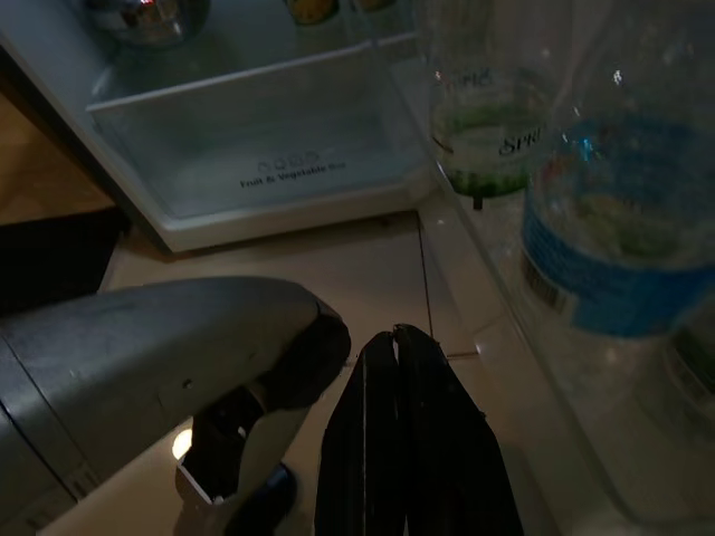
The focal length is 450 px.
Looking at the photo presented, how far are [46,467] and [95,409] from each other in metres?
0.03

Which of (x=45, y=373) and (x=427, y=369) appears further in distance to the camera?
(x=45, y=373)

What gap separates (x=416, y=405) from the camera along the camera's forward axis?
76 millimetres

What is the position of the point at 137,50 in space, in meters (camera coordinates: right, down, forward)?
(-0.292, -0.281, 0.598)

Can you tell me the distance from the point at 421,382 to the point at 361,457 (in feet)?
0.06

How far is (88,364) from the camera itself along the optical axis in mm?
206

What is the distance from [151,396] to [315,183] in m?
0.50

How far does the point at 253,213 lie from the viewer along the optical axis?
714 millimetres

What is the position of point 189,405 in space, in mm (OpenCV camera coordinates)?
(-95, 82, 254)

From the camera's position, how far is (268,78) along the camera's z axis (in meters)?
0.55

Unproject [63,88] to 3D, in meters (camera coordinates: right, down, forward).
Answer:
(-0.344, -0.202, 0.525)

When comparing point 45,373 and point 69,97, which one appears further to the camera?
point 69,97

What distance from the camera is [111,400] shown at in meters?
0.21

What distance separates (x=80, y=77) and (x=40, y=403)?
507 millimetres

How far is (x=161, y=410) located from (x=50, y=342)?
64 millimetres

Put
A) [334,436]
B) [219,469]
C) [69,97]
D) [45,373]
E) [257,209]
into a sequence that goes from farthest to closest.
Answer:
[257,209] > [69,97] > [219,469] > [45,373] > [334,436]

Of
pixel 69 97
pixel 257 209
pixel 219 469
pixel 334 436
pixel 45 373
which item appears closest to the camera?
pixel 334 436

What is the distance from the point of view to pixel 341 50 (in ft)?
1.72

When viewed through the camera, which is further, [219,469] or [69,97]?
[69,97]

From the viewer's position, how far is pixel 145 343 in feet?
0.74

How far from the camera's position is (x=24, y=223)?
0.96m

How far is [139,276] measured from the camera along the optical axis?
0.80 meters

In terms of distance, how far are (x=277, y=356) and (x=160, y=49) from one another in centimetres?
49.5
